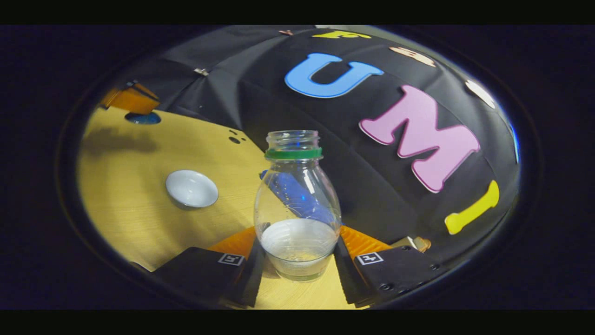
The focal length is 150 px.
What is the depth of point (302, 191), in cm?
8.0
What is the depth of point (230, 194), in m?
0.263
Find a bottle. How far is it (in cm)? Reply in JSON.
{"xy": [296, 205], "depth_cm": 8.0}
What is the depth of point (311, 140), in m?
0.079
